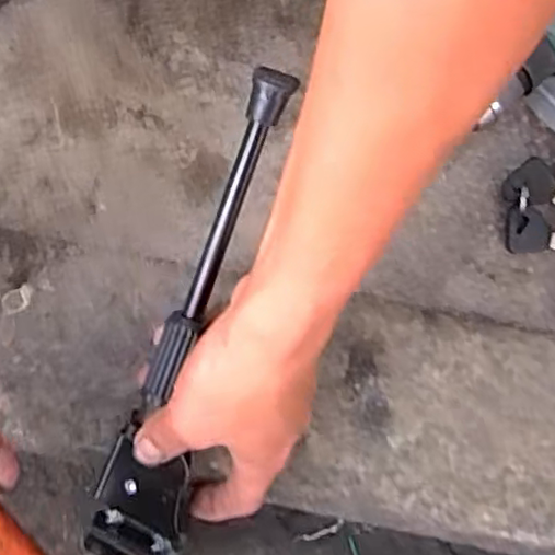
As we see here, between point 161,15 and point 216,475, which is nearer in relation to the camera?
point 216,475

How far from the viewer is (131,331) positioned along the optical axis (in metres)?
0.43

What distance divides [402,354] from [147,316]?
0.514 ft

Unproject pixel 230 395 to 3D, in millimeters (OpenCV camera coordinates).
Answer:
(-24, 50, 326)

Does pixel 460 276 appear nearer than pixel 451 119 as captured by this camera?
No

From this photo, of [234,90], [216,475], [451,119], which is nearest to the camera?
[451,119]

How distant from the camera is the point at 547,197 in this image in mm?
460

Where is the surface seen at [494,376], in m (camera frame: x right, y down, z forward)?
(0.125, 0.053, 0.458)

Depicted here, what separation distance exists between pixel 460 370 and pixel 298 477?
4.60 inches

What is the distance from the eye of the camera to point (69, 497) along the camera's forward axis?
450 mm

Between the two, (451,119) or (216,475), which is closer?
(451,119)

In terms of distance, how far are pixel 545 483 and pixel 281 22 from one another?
0.33 m

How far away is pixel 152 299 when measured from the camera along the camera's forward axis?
1.433 feet

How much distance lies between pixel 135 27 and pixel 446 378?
0.31 meters

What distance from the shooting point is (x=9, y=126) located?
1.443 feet

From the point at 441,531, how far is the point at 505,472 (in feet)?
0.16

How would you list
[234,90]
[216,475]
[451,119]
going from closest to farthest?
[451,119], [216,475], [234,90]

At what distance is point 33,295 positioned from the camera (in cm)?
42.5

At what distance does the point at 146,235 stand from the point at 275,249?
168 mm

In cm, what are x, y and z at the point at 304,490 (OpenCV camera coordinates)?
(1.1, 11.6, 42.9)

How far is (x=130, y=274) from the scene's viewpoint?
0.44m

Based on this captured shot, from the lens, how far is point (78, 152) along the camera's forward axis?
44.3cm

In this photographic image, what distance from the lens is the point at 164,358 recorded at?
0.39 meters
